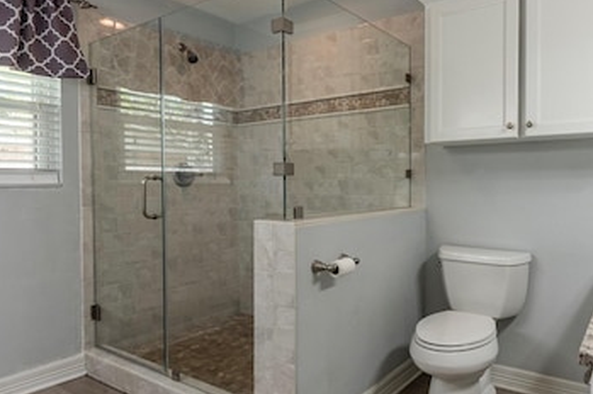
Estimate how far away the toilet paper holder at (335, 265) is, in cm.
174.7
